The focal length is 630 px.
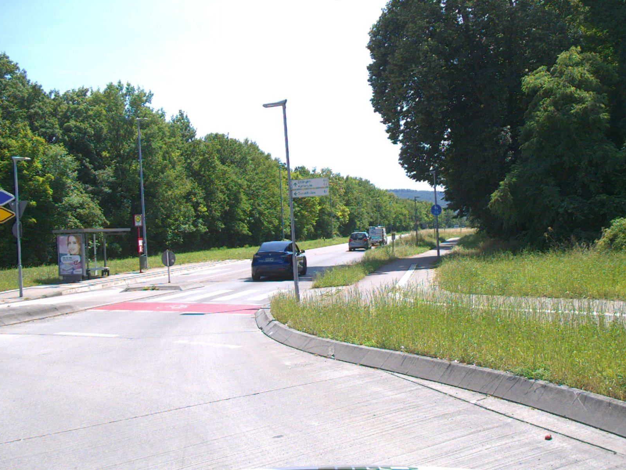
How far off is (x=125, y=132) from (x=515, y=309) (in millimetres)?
55804

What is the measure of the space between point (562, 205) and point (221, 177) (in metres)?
58.3

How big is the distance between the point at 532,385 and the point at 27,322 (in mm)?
12029

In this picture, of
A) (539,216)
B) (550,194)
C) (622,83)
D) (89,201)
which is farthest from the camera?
(89,201)

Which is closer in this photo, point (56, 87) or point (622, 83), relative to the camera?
point (622, 83)

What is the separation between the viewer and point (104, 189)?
54.6 meters

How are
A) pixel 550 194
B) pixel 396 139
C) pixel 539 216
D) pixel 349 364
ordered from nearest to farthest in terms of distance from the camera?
pixel 349 364, pixel 550 194, pixel 539 216, pixel 396 139

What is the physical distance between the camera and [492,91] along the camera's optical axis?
35.4 meters

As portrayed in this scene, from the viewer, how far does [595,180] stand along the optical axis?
2637 cm

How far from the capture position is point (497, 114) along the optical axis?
3541cm

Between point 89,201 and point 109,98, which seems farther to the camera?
point 109,98

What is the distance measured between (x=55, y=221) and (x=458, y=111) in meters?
27.9

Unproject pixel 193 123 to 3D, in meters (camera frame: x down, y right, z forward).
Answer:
(-12.47, -14.11, 74.85)

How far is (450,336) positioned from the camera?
737 centimetres

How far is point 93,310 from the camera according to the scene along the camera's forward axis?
16.6 m

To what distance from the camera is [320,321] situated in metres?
9.94

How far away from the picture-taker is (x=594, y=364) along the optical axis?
570 cm

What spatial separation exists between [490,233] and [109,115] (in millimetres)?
35879

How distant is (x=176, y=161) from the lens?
6193 centimetres

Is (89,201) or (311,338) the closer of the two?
(311,338)

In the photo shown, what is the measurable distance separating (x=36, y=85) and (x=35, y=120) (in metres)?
3.04

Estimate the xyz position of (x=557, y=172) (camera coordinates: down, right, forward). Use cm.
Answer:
(-269, 1098, 2798)

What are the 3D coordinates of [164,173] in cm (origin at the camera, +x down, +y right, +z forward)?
(-566, -1435, 6159)
